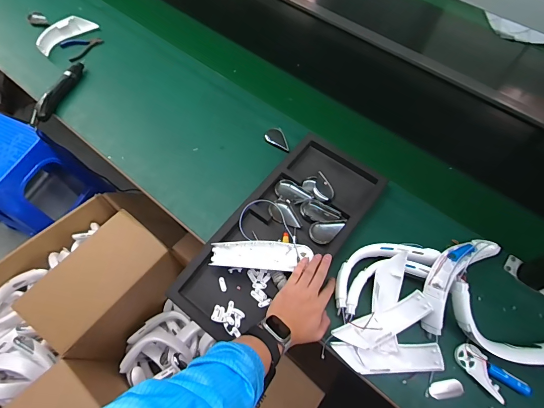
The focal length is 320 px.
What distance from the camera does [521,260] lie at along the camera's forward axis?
704 mm

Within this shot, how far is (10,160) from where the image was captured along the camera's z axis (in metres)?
1.184

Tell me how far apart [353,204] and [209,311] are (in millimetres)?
379

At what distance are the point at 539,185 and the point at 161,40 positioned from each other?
1316 mm

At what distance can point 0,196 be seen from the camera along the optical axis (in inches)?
46.08

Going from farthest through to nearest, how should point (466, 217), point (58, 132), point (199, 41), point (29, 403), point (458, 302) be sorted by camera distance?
point (199, 41)
point (58, 132)
point (466, 217)
point (29, 403)
point (458, 302)

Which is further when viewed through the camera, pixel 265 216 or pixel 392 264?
pixel 265 216

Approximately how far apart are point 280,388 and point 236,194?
512 mm

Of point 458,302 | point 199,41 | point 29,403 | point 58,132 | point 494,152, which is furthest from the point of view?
point 199,41

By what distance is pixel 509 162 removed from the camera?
1.241 m

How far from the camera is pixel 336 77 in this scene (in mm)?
1733

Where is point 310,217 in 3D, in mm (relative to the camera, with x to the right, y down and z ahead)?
(81, 30, 684)

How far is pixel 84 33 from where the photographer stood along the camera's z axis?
1.018 m

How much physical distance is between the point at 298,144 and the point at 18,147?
111.0 cm

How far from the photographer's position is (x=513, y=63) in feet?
4.948

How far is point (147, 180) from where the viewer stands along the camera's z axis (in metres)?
0.762

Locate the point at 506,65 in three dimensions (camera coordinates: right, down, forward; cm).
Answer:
(112.6, -66.7, 154.1)

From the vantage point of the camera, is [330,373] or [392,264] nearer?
[392,264]

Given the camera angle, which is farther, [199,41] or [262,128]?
[199,41]

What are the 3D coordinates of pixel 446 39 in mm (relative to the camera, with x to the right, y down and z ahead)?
(941, -886, 1734)

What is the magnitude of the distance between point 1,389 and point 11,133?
0.900 meters

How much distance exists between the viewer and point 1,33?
1043mm

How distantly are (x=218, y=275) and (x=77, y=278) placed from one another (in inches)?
22.96
